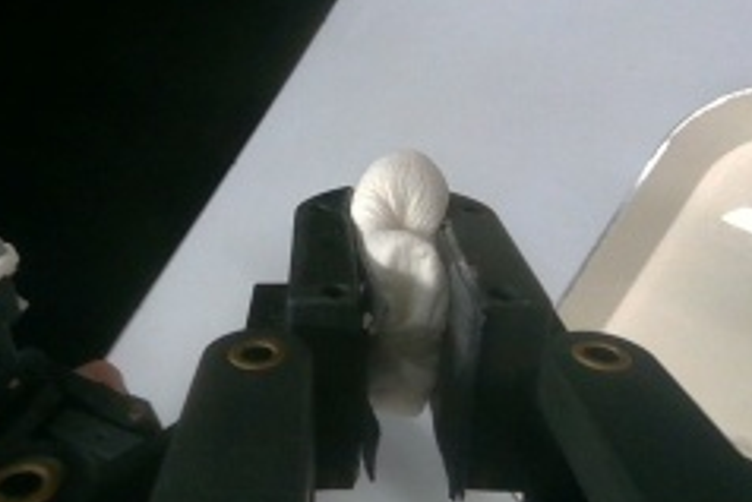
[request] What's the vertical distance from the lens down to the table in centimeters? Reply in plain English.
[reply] It's 21 centimetres up.
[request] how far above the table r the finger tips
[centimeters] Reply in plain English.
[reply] The drop is 14 centimetres.
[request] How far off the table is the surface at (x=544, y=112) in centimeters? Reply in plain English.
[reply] Its height is 0 centimetres.
